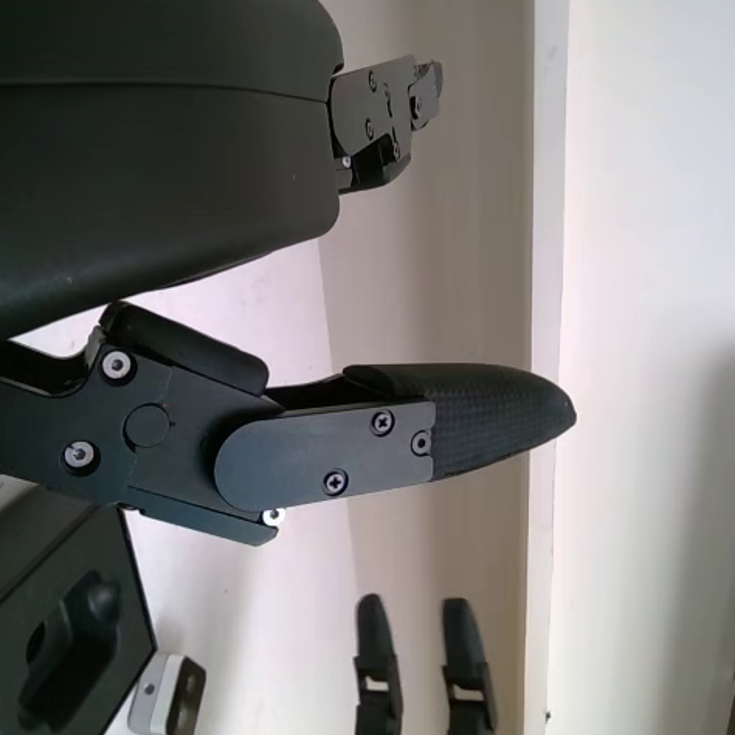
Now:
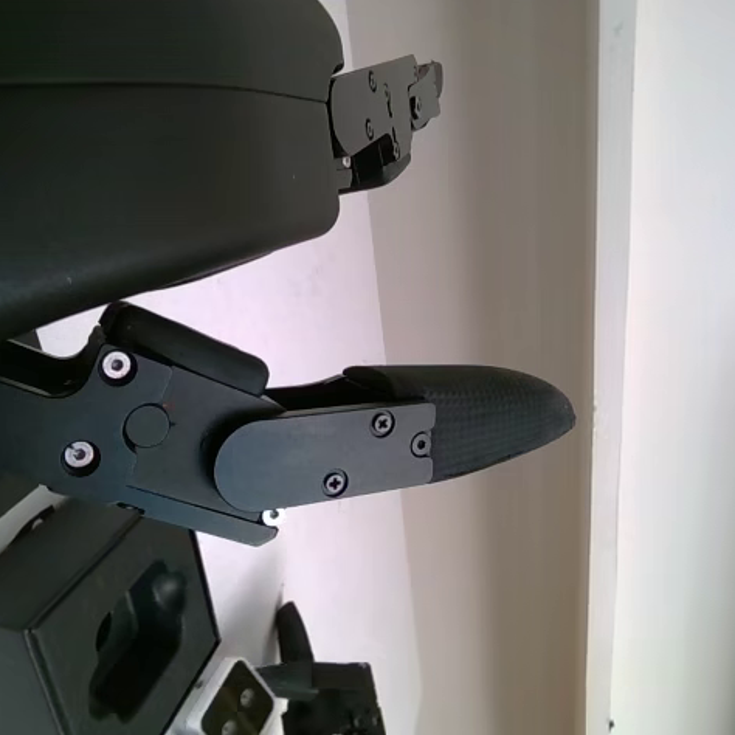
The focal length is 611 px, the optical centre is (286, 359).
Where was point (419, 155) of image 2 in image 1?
hidden
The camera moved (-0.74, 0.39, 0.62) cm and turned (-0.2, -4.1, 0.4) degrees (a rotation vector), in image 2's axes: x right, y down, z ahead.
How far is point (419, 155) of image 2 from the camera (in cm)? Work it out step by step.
In image 1: hidden, so can't triangulate
Depth: about 48.4 cm
